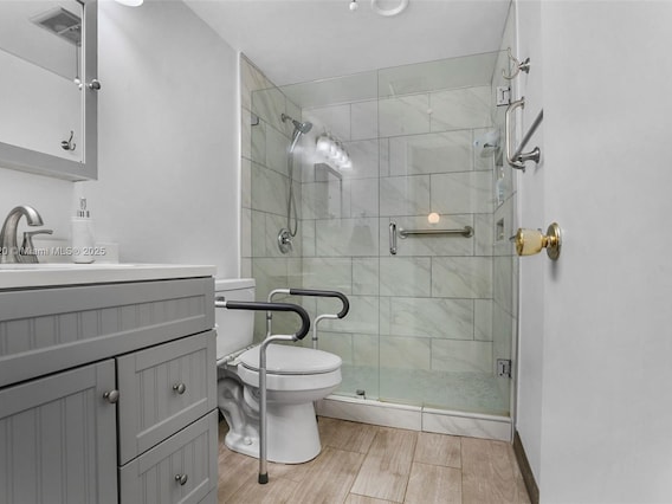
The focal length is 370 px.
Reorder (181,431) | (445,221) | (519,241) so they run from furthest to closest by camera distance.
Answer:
(445,221), (181,431), (519,241)

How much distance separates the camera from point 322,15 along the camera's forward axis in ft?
6.67

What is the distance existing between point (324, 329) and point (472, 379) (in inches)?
39.8

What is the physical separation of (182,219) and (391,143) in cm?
145

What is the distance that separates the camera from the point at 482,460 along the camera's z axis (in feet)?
5.76

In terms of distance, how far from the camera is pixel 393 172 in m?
2.56

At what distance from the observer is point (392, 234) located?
2570 millimetres

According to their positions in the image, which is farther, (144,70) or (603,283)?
(144,70)

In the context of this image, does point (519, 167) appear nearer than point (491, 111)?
Yes

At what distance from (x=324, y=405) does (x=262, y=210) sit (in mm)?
1332

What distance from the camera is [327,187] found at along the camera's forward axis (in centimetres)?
269

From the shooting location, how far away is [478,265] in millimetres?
2480

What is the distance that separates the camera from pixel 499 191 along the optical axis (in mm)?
2205

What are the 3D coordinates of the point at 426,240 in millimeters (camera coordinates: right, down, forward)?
(615, -77, 2553)

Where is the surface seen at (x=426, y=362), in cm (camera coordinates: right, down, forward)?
(62, 76, 259)

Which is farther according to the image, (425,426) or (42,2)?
(425,426)

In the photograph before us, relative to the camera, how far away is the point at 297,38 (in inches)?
88.5

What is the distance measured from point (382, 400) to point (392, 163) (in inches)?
60.0

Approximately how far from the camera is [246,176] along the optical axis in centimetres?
249

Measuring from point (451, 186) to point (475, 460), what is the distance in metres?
1.58

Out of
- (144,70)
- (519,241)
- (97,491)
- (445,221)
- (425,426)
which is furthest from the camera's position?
(445,221)

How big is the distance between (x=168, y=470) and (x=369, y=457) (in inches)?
40.8

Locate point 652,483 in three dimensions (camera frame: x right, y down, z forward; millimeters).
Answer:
(246, 180, 293)
